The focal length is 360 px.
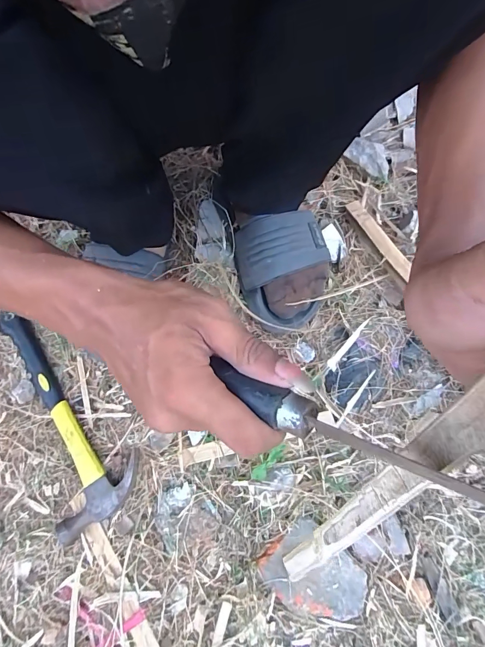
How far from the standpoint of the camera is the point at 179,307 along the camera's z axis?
19.4 centimetres

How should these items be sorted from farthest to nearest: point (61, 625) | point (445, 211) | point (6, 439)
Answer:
point (6, 439)
point (61, 625)
point (445, 211)

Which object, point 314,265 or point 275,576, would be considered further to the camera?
point 314,265

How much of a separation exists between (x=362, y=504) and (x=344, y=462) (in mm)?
168

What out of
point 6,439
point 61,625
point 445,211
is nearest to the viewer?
point 445,211

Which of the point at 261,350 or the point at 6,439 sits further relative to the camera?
the point at 6,439

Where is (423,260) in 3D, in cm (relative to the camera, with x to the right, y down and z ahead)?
(8.4, -2.9, 16.8)

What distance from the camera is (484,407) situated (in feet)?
0.462

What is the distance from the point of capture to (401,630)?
0.340 m

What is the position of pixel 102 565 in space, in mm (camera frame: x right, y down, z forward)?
(-132, 229, 344)

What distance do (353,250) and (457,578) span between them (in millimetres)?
377

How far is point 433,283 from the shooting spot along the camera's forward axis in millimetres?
135

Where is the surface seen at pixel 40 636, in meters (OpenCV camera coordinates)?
(-0.184, 0.286, 0.332)

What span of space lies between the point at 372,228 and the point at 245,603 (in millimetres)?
443

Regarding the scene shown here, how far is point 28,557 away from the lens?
354 mm

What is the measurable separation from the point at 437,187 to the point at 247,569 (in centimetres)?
35.3

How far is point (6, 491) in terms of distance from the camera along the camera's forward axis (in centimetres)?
37.5

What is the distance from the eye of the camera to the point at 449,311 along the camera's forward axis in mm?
130

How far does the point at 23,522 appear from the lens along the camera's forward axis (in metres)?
0.362

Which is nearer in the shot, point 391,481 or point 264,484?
point 391,481

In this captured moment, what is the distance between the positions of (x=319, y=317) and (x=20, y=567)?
1.332 feet

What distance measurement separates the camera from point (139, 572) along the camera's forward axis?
1.127 ft

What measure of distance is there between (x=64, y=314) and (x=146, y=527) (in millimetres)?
244
